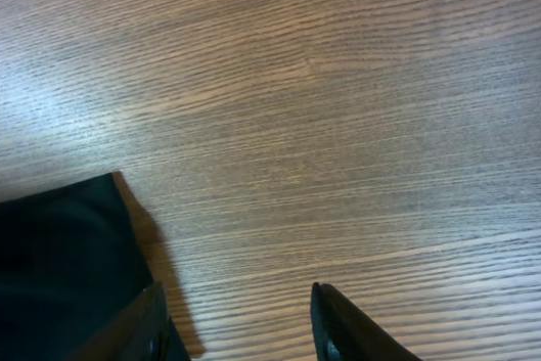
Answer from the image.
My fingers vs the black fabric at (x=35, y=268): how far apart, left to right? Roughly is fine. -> 0.16 m to the left
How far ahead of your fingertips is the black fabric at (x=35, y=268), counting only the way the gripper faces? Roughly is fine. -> approximately 0.12 m
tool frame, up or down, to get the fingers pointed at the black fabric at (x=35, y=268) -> down
